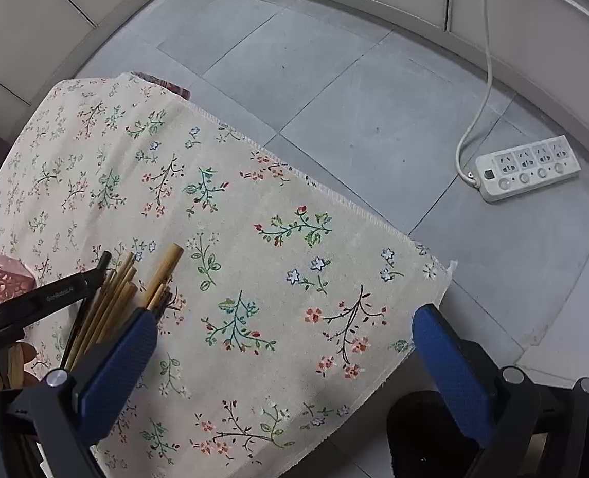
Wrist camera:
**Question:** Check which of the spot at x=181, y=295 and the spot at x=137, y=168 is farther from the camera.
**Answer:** the spot at x=137, y=168

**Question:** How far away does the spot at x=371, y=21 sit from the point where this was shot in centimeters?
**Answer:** ~58.1 cm

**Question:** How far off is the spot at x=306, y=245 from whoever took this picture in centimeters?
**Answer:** ~21.5 cm

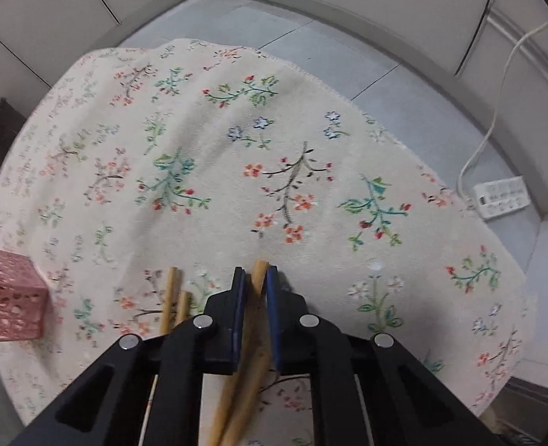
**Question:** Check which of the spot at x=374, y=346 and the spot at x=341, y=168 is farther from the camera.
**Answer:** the spot at x=341, y=168

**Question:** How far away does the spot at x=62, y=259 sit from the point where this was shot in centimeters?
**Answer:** ~14.9 cm

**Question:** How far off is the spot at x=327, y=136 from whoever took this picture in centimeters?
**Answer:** ~14.0 cm

